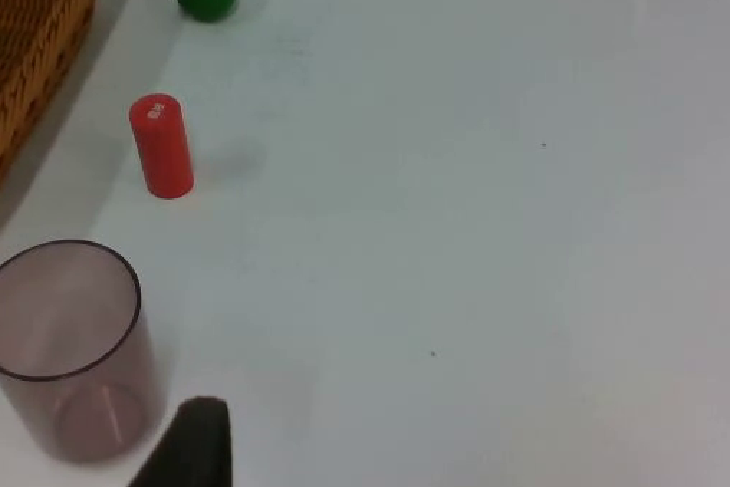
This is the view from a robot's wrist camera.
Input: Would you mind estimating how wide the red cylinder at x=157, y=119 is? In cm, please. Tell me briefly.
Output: 2.8 cm or so.
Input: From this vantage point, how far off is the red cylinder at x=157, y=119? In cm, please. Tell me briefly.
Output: It's roughly 47.7 cm from the lens.
